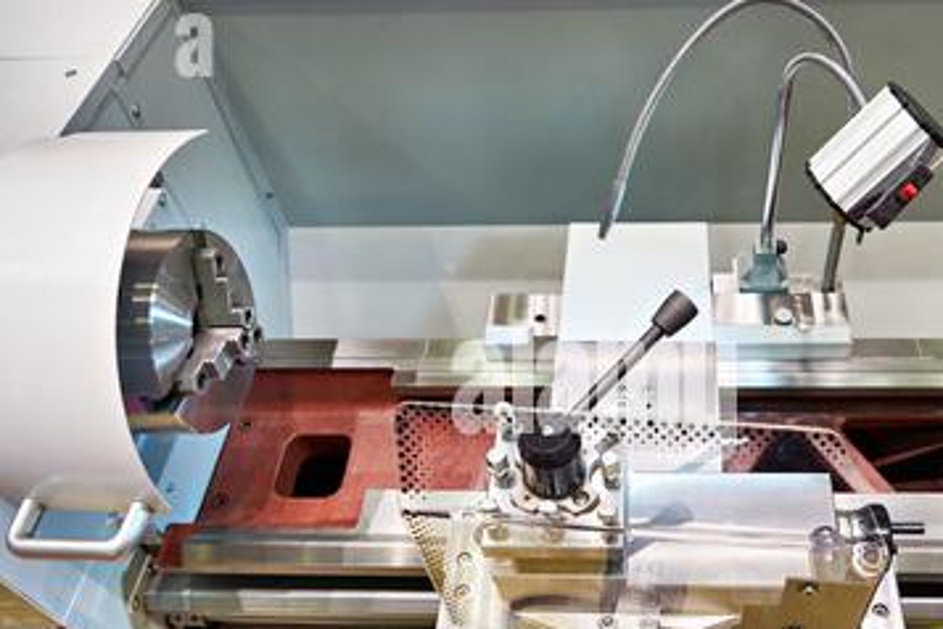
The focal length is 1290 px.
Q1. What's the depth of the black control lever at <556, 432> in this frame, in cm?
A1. Estimated at 116 cm.

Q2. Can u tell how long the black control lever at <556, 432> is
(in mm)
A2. Roughly 218 mm.

